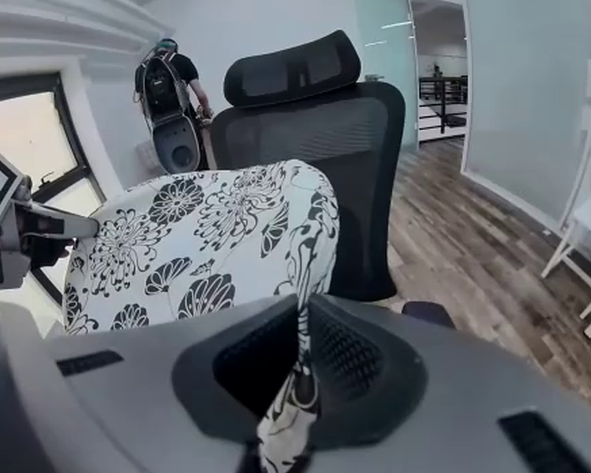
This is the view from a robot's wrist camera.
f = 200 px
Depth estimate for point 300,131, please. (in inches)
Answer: About 17.7in.
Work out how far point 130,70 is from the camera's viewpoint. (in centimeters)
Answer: About 132.2cm.
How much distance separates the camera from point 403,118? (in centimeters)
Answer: About 36.0cm.
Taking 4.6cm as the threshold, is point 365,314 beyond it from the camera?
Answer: Yes.
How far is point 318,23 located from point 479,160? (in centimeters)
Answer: About 211.9cm.
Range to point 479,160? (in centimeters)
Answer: About 138.3cm.
